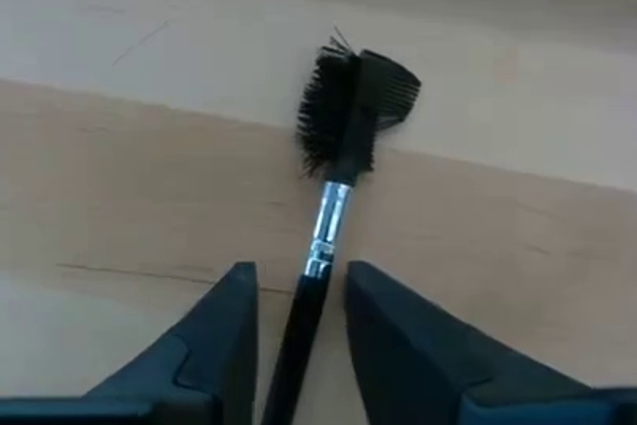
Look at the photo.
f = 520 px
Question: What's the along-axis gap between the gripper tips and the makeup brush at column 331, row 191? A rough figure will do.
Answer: 8 millimeters.

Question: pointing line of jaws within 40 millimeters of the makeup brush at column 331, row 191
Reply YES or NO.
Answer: YES.

